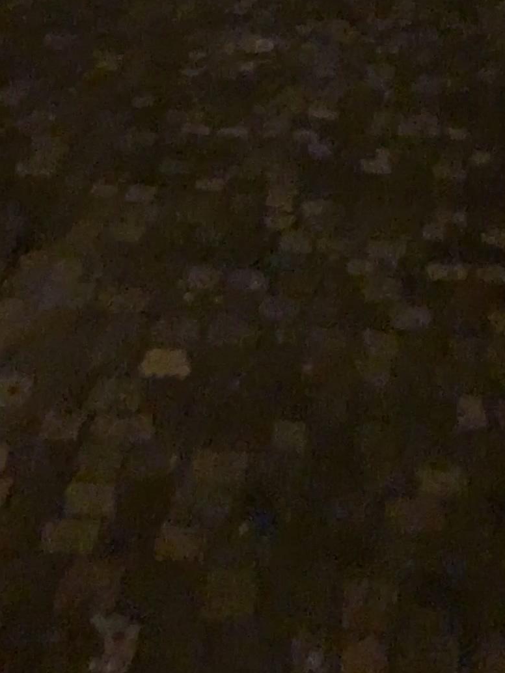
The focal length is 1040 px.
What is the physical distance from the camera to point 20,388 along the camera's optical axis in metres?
1.98

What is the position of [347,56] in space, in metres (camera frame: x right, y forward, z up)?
(0.34, 3.68, 1.01)

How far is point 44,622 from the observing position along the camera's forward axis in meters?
1.54

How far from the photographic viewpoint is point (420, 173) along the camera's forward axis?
9.44ft

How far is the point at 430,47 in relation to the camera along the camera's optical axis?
3846mm

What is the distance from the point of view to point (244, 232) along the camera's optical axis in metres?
2.52

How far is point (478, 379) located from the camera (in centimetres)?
207

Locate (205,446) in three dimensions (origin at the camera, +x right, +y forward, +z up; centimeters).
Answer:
(-8, 186, -19)

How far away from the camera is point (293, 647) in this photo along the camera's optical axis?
1.51 meters

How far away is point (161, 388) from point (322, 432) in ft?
1.05

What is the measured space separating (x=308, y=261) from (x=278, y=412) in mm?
577

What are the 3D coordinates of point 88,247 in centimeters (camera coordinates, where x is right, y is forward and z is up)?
(-38, 243, 21)

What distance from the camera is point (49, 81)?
10.8 feet

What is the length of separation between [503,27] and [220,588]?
3.17m

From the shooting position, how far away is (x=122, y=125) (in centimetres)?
303
